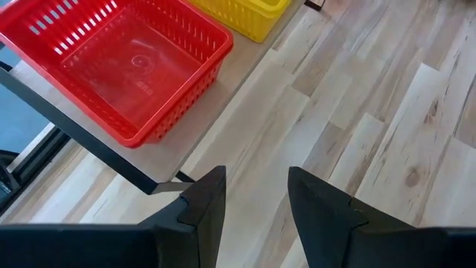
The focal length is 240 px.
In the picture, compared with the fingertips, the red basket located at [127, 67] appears higher.
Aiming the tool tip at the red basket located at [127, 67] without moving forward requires 123 millimeters left and 38 millimeters up.
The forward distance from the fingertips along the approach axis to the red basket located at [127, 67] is 152 millimeters.
